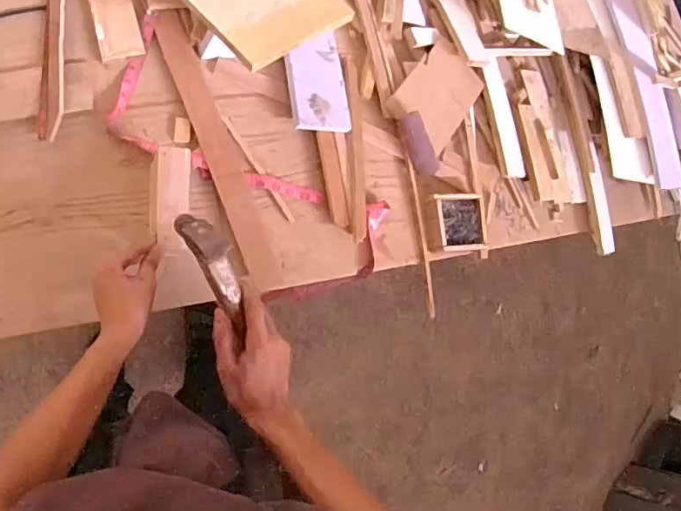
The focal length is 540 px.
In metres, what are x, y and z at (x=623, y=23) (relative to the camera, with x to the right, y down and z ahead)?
(0.720, -0.535, 1.061)

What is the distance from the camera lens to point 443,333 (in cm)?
186.9

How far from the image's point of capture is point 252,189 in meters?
0.74

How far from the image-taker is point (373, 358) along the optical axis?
1.76 metres

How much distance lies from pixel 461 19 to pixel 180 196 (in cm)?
66.5

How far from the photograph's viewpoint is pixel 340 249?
0.82m

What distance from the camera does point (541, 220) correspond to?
3.402 ft

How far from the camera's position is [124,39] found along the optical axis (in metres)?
0.68

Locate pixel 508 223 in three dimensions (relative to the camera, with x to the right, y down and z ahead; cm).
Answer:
(32.6, -6.2, 98.6)

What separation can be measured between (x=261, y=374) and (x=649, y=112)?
1.06 meters

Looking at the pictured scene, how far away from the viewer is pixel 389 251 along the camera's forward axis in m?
0.86

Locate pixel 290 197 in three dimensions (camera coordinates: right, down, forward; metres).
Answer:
(-0.072, -0.085, 0.785)

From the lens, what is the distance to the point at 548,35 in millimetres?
874

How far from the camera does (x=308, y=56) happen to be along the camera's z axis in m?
0.79
